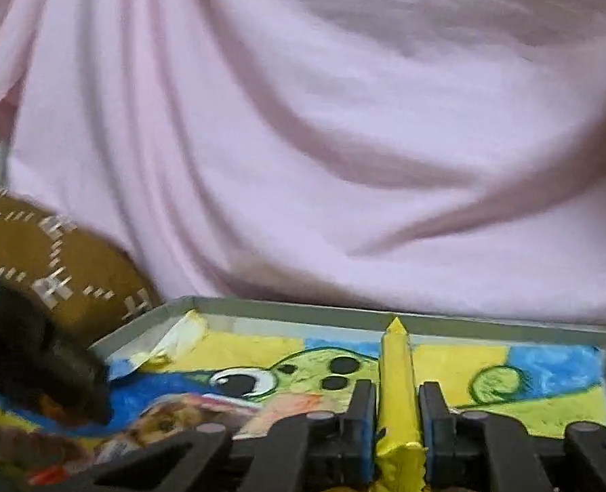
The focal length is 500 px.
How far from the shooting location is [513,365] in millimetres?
315

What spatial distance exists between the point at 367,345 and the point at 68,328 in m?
0.230

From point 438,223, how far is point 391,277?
2.36 inches

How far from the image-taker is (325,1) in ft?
1.538

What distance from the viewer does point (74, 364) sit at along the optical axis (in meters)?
0.173

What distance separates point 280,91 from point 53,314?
0.283 m

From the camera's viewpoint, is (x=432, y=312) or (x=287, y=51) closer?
(x=432, y=312)

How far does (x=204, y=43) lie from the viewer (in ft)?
1.691

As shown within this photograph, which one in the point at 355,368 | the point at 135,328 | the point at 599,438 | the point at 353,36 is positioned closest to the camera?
the point at 599,438

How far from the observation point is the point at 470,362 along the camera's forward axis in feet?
1.076

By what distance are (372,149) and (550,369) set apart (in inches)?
9.12

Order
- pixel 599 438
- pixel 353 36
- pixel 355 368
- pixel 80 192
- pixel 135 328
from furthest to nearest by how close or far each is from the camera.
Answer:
pixel 80 192 > pixel 353 36 > pixel 135 328 > pixel 355 368 > pixel 599 438

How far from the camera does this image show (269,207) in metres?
0.439

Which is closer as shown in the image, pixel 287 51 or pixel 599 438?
pixel 599 438

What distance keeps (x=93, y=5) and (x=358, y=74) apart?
33.6 centimetres

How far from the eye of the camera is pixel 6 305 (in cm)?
15.0

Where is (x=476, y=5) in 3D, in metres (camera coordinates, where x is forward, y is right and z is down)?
(0.421, 0.156, -0.234)

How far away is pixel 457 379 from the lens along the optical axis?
1.041 ft

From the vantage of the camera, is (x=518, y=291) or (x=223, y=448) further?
(x=518, y=291)

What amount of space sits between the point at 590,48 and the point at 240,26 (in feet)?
1.144

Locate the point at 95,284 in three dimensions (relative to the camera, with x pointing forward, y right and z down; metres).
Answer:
(0.386, -0.171, 0.029)

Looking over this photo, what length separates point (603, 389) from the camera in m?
0.272

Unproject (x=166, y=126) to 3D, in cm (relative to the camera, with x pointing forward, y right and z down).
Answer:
(49.5, -14.3, -12.2)
